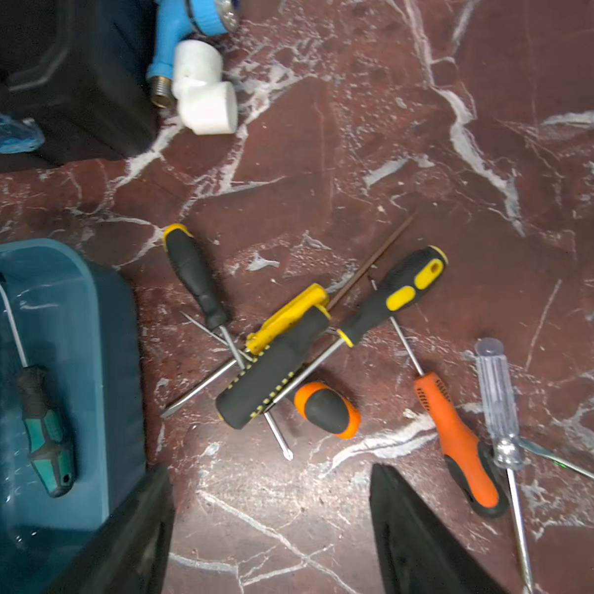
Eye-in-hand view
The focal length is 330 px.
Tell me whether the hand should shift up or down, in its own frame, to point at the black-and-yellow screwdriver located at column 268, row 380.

down

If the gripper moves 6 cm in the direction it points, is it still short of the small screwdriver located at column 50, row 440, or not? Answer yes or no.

yes

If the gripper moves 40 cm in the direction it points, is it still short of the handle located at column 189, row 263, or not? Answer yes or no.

no

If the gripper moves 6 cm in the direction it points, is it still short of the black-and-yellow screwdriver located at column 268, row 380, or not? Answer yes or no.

yes

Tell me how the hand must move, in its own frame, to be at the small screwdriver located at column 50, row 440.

17.3 cm left, 12.7 cm down and 12.3 cm forward

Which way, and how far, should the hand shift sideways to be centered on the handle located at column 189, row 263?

6.2 cm left

